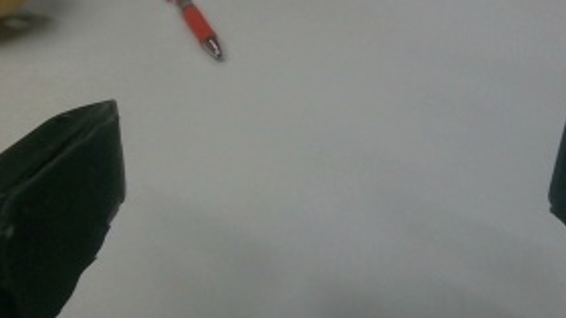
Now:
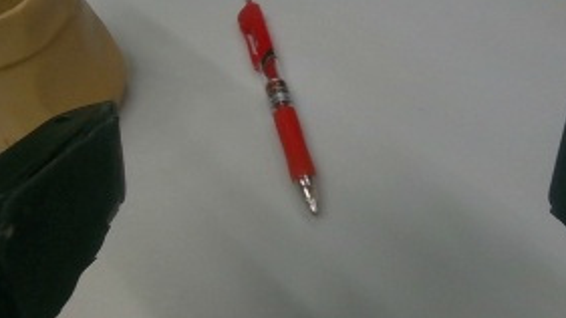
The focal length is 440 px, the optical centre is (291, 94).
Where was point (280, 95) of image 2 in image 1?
[186, 2]
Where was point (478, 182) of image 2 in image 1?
[333, 28]
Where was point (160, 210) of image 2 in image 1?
[103, 77]
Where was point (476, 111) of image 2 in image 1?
out of view
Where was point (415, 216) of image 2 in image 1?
[291, 50]
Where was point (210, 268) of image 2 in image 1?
[146, 97]
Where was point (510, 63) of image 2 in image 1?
out of view
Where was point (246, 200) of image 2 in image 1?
[168, 62]
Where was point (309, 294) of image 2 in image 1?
[220, 96]
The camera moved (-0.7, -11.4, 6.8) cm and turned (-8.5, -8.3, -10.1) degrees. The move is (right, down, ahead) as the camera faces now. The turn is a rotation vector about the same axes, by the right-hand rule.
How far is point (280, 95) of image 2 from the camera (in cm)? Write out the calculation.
Match in image 1: (186, 2)
Lens distortion: small
Corrected for the turn = (186, 2) rotated by (8.5, 8.3, 10.1) degrees = (272, -78)
Disparity in y = -78 - 95 = -173 px
Pixels from centre = -78 - 94 = -172 px
Depth = (focal length · move down - pixels from centre · move ahead) / disparity = (440 · (-11.4) - (-172) · 6.8) / (-173) = (-5016 - (-1169.6)) / (-173) = -3846.4 / (-173) = 22.2 cm
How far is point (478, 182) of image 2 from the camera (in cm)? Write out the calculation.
Match in image 1: (333, 28)
Lens distortion: small
Corrected for the turn = (333, 28) rotated by (8.5, 8.3, 10.1) degrees = (419, -28)
Disparity in y = -28 - 182 = -210 px
Pixels from centre = -28 - 94 = -122 px
Depth = (focal length · move down - pixels from centre · move ahead) / disparity = (440 · (-11.4) - (-122) · 6.8) / (-210) = (-5016 - (-829.6)) / (-210) = -4186.4 / (-210) = 19.9 cm
